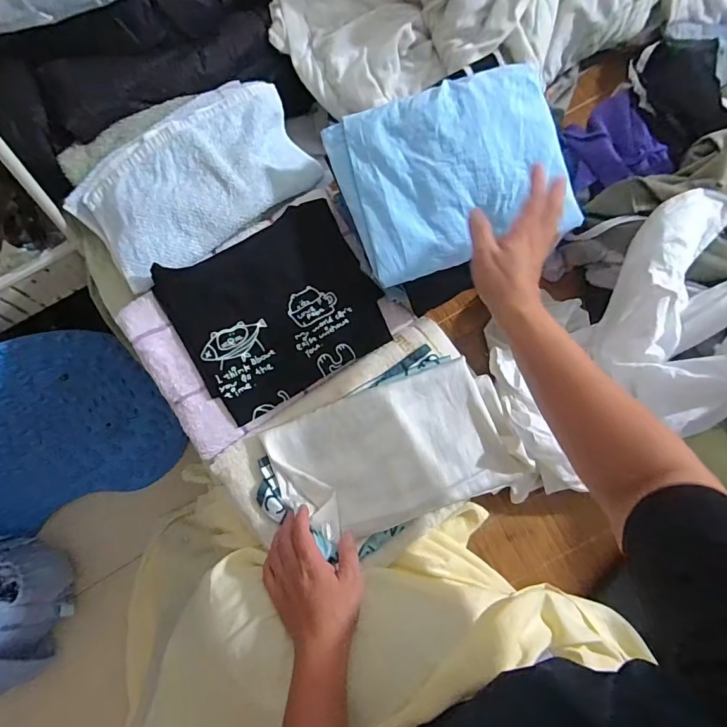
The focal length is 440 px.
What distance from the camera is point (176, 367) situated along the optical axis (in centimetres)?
57.0

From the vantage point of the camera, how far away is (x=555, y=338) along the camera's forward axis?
0.419 metres

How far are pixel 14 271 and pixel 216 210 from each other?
0.327m

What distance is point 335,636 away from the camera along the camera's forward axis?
0.407 m

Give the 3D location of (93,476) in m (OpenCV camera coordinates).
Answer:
(-0.599, 0.253, 0.950)

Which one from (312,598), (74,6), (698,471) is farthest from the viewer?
(74,6)

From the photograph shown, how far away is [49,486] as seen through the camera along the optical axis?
2.987ft

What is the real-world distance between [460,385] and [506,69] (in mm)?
378

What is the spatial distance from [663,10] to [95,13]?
0.796 metres

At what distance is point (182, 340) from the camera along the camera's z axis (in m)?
0.573

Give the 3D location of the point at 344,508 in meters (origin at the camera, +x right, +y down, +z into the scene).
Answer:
(-0.023, 0.173, 0.515)

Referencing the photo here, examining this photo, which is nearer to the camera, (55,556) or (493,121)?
(493,121)

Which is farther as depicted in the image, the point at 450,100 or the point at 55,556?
the point at 55,556

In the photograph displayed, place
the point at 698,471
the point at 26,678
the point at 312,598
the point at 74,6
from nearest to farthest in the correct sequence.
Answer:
the point at 698,471 → the point at 312,598 → the point at 74,6 → the point at 26,678

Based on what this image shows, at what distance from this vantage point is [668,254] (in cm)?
51.3

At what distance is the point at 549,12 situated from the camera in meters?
0.618

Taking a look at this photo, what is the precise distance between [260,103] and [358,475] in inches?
20.82

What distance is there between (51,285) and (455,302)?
0.659 meters

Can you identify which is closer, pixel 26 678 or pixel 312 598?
pixel 312 598

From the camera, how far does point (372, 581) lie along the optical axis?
0.485 meters

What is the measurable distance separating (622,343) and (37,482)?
1084 millimetres

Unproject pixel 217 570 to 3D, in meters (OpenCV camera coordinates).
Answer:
(-0.169, 0.240, 0.493)

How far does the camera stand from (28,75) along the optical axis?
563mm
